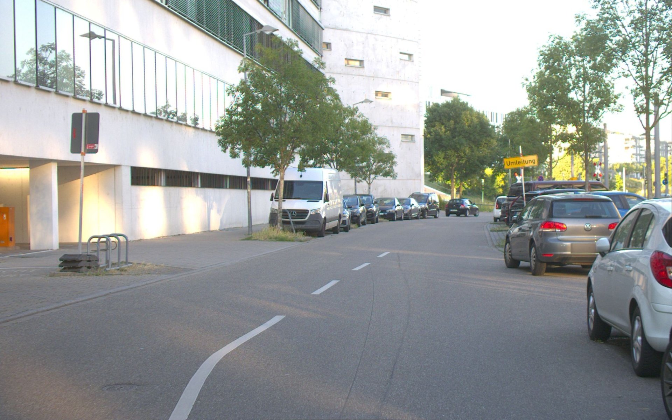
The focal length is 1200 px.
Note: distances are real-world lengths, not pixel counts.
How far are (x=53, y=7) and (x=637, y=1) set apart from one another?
45.9 ft

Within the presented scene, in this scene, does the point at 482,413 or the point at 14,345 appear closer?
the point at 482,413

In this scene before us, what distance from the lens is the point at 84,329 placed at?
45.0 ft

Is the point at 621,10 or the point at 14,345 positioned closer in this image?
the point at 14,345

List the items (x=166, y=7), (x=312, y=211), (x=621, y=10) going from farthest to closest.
(x=312, y=211)
(x=166, y=7)
(x=621, y=10)

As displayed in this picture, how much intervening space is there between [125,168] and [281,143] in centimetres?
543

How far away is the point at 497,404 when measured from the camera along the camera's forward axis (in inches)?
350

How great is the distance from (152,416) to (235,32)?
142 feet

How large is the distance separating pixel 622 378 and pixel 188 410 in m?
3.82

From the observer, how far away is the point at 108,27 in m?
33.8

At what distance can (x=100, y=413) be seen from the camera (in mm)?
8487

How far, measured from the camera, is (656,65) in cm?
2603

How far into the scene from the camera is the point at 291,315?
1526cm

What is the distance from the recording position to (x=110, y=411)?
855 cm

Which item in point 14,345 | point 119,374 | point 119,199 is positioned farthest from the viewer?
point 119,199

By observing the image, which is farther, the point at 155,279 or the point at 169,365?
the point at 155,279

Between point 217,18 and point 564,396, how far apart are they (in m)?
39.5

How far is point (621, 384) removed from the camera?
32.4ft

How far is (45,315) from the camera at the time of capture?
1507cm

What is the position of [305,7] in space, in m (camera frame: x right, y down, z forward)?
(-1.65, -11.63, 70.83)

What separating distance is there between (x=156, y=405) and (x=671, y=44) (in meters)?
19.8

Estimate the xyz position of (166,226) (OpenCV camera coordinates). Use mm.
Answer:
(-5582, 691, 39949)

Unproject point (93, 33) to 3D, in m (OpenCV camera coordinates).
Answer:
(-6.51, -4.65, 32.52)
